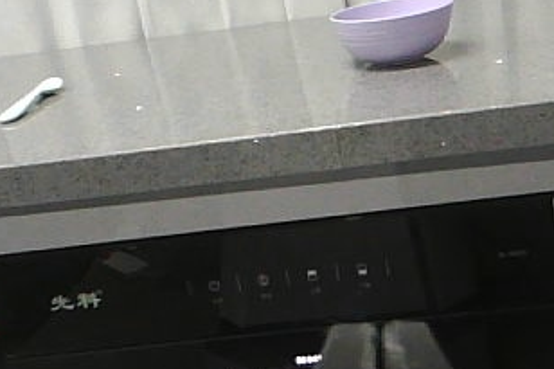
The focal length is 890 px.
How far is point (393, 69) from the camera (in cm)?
94.0
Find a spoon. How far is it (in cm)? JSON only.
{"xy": [51, 85], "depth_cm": 108.1}
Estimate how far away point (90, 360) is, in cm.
87.6
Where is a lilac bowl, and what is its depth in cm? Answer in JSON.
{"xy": [400, 31], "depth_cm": 90.9}
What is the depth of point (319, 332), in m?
0.851
